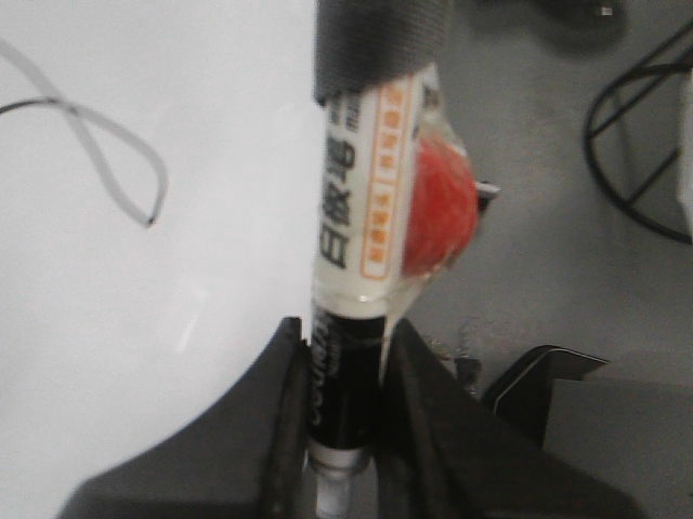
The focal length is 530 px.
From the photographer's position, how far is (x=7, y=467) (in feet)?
0.88

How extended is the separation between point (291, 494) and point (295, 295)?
0.35 meters

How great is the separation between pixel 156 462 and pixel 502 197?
4.234 feet

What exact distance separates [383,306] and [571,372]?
0.97m

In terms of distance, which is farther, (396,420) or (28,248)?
(28,248)

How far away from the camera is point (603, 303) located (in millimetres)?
1175

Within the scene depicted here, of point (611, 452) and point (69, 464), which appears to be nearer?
point (69, 464)

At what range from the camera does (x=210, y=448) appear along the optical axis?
0.224 ft

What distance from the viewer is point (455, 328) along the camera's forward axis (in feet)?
3.84

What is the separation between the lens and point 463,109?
1390mm

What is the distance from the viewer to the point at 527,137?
1348 millimetres

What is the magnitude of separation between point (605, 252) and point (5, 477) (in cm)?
122.4

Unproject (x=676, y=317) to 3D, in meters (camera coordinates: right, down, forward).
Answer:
(0.712, 0.178, 1.159)

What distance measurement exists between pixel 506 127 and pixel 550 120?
4.50 inches

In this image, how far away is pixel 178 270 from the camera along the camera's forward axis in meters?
0.34

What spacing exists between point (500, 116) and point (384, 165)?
4.524 feet

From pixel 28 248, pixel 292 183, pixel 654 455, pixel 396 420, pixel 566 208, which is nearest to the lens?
pixel 396 420

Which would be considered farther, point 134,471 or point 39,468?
point 39,468

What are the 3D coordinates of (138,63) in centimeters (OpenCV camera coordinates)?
(-12.5, -10.3, 32.1)

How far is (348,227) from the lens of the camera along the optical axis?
3.57 inches

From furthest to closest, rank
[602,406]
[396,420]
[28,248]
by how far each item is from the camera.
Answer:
[602,406]
[28,248]
[396,420]

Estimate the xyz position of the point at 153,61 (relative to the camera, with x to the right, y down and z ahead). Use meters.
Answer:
(-0.119, -0.107, 0.329)

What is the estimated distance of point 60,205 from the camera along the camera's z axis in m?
0.29
